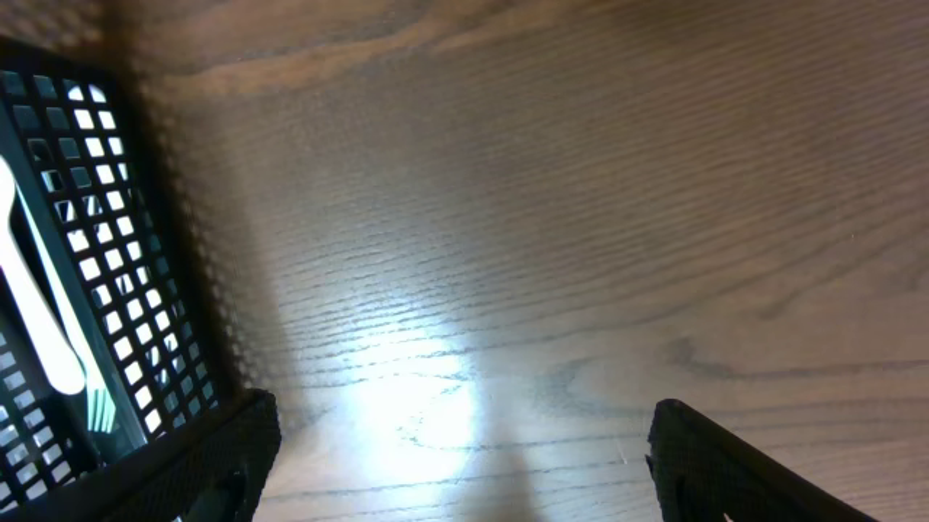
Estimate the straight-line distance from the gripper tips to the white utensil handle near (52, 348). Report lengths in millimeters. Answer in a sentence. From the fingertips, the distance to the white utensil handle near (52, 348) comes to 288 millimetres.
how far left right up down to get on the black basket near (82, 161)
Report lengths in millimeters. Answer in a sentence. To face the black basket near (82, 161) head-on, the hand should translate 161 millimetres left and 27 millimetres up.
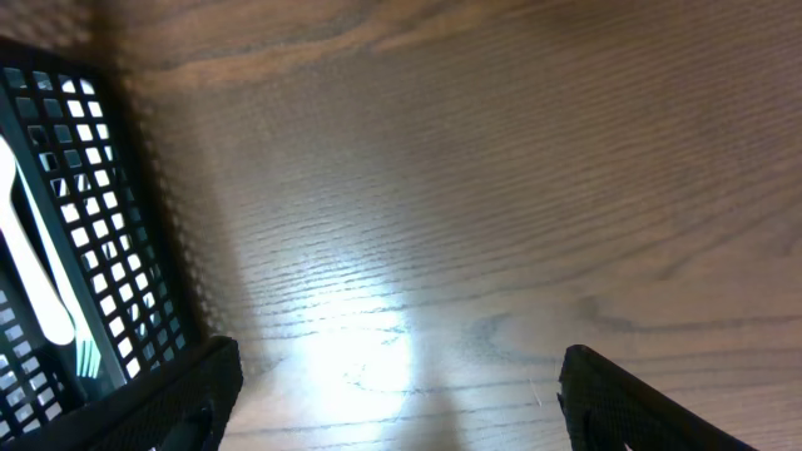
Estimate the straight-line distance from the gripper tips to the fork near (84, 350). Report lengths in millimeters. Answer in a sentence. From the fingertips, the distance to the fork near (84, 350) comes to 286 millimetres.
how far left right up down to get on the black basket near (65, 132)
Report lengths in millimeters. Answer in a sentence. To face the black basket near (65, 132) head-on, the hand should translate 161 millimetres left and 31 millimetres up.
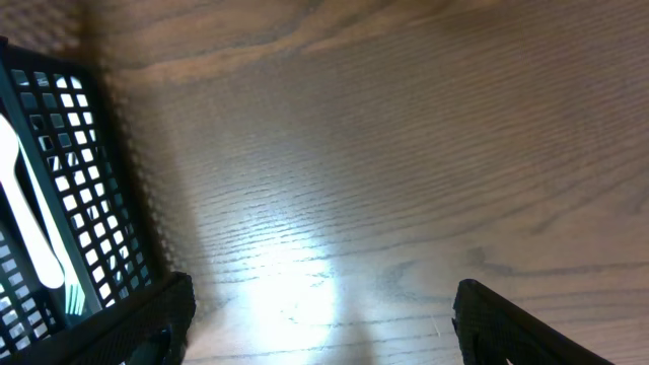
Estimate the straight-line distance from the gripper tips to the black basket near (53, 107). Report lengths in millimeters. Answer in a sentence. From the fingertips, the distance to the black basket near (53, 107) comes to 206 millimetres.
